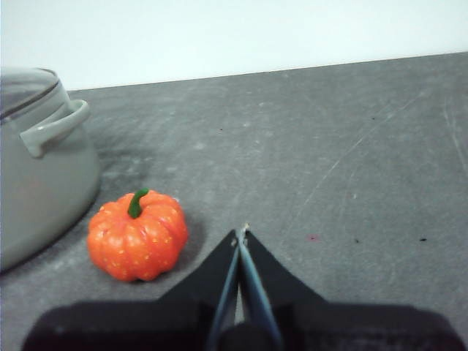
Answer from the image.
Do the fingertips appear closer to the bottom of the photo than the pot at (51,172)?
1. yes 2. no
1

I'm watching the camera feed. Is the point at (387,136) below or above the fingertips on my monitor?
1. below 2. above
2

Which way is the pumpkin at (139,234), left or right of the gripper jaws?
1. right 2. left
2

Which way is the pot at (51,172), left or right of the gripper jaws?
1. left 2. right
1

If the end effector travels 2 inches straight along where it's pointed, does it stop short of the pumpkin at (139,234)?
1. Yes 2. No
1

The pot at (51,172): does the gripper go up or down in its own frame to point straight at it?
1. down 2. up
1

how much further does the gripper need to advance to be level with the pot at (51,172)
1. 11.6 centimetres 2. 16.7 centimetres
2

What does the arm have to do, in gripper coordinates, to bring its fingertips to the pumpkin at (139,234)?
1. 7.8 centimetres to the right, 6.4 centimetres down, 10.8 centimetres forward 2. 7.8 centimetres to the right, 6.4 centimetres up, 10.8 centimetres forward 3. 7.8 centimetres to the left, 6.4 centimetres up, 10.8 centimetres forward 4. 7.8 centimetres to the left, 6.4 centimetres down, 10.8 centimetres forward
4

